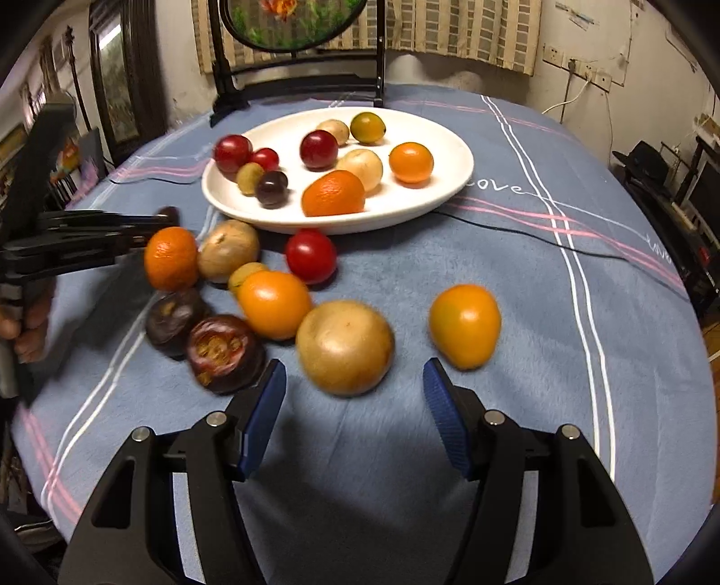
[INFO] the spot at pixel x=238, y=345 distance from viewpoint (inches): 4.9
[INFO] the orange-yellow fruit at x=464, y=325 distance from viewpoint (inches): 4.7
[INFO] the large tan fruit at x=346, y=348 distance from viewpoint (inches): 4.4
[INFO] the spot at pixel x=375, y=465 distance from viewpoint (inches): 4.1
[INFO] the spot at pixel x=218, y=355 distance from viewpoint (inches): 4.7
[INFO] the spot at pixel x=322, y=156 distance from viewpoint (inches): 9.2
